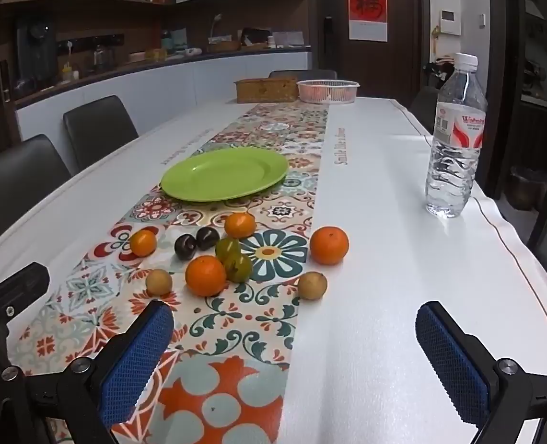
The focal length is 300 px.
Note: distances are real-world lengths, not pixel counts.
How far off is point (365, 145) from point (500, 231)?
37.2 cm

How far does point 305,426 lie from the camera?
0.16 meters

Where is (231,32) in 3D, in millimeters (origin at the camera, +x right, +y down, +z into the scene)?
(-369, -1542, 2050)

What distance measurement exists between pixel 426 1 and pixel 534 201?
175.3 cm

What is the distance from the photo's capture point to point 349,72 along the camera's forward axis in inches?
88.02

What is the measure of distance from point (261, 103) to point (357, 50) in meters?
1.56

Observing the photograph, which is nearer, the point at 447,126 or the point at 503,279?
the point at 503,279

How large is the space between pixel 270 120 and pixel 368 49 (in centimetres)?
185.6

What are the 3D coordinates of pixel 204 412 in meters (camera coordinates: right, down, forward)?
(-0.051, 0.135, 0.175)

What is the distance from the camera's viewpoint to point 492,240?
308 millimetres

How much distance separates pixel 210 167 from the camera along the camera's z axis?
54.3cm

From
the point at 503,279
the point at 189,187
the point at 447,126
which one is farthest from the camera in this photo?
the point at 189,187

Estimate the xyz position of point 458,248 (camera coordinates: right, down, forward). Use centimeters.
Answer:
(22.0, 3.4, 30.4)

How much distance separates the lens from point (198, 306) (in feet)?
0.87

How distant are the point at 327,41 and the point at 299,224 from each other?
2.36 metres

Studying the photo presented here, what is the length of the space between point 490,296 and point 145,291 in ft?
1.17

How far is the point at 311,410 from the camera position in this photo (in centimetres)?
17.4

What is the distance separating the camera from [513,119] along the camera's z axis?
1.37 meters

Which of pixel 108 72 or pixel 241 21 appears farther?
pixel 241 21

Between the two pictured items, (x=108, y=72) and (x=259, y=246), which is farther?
(x=108, y=72)

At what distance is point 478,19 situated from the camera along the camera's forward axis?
1.31 m

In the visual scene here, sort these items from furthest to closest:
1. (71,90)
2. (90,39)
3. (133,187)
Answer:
(90,39) > (71,90) > (133,187)

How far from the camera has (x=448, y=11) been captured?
1.59 m
